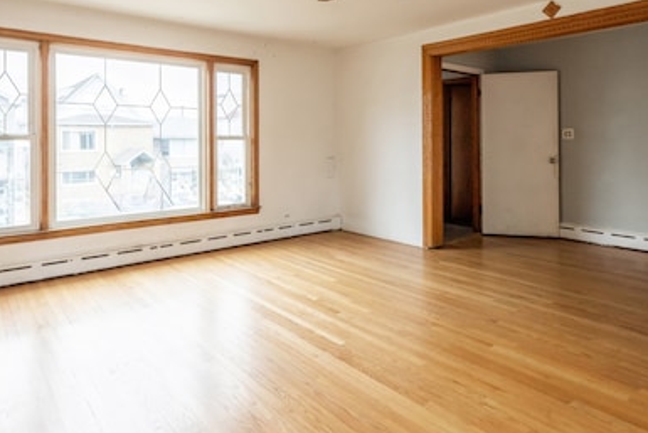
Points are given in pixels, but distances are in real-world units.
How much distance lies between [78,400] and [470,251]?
13.9 ft

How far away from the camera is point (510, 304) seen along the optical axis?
12.0 ft

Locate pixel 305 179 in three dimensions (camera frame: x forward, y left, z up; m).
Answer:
(6.22, 0.26, 0.55)

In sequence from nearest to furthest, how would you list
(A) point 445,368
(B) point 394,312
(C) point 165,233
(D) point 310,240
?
(A) point 445,368 < (B) point 394,312 < (C) point 165,233 < (D) point 310,240

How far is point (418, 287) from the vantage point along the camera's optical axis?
13.4ft

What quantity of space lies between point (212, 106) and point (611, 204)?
5.01 meters

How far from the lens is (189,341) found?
3031 millimetres

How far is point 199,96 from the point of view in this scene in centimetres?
515

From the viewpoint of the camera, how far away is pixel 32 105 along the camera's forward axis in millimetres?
4070

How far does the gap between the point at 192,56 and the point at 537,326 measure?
4347 millimetres

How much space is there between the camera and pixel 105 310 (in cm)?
356

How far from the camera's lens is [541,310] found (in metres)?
3.51

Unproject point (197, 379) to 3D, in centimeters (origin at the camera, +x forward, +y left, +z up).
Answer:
(256, 69, -87)

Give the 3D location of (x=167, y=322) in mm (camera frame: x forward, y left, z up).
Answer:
(3324, 1135, -745)

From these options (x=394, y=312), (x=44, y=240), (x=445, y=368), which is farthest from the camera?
(x=44, y=240)

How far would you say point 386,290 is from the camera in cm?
400

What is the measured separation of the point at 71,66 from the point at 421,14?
11.9 ft

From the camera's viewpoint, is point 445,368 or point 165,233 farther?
point 165,233

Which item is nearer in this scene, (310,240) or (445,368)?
(445,368)

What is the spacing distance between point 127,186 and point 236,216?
136 cm

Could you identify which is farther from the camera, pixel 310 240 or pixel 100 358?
pixel 310 240

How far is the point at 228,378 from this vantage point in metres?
2.57

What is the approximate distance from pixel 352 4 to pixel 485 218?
12.0ft
